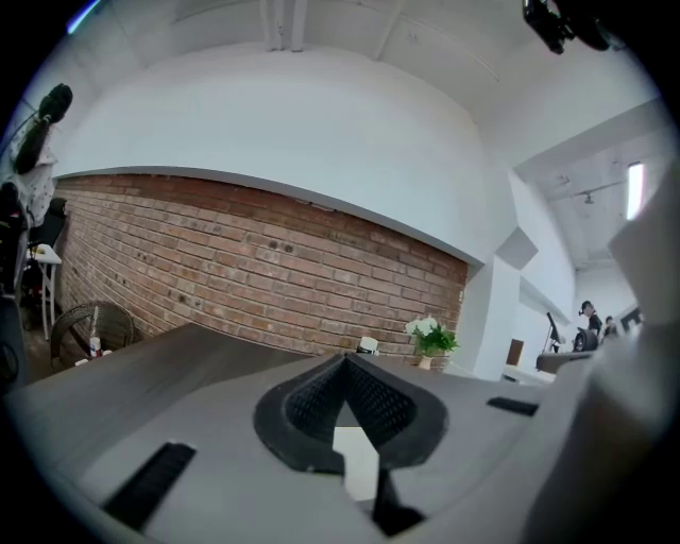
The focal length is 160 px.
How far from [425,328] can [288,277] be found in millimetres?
600

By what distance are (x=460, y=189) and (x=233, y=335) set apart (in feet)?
4.598

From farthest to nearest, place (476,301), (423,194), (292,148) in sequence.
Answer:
(476,301), (423,194), (292,148)

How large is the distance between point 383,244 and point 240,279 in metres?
0.680

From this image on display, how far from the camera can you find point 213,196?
0.611 meters

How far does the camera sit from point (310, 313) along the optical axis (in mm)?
684

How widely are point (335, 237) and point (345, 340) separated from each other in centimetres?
48.0

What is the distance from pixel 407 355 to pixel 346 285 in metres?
0.511

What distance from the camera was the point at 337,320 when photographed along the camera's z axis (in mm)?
706

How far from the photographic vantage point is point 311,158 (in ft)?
1.894

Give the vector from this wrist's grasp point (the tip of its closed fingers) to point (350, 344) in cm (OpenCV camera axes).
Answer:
(2.9, 28.5, 60.2)

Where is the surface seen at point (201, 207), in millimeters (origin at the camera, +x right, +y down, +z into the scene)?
(-682, -316, 597)

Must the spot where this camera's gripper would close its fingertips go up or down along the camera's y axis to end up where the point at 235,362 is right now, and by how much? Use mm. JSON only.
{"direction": "down", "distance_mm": 245}

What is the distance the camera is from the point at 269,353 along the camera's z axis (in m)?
0.573

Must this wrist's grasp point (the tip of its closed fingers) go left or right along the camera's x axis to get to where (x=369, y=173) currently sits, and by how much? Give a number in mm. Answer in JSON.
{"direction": "right", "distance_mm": 109}

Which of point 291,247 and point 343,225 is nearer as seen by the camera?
point 291,247

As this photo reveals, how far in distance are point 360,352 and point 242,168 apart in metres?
0.876

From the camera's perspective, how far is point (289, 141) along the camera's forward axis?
561 mm

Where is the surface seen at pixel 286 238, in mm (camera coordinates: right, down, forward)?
(-247, -152, 679)

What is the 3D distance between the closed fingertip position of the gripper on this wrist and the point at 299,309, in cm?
60.7

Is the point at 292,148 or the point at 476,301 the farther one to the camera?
the point at 476,301

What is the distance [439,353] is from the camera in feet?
2.699

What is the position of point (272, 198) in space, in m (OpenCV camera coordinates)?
(-0.323, -0.347, 0.671)

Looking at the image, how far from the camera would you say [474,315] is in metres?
0.763

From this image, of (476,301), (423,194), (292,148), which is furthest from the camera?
(476,301)

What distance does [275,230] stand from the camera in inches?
26.39

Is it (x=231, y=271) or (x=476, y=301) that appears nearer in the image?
(x=231, y=271)
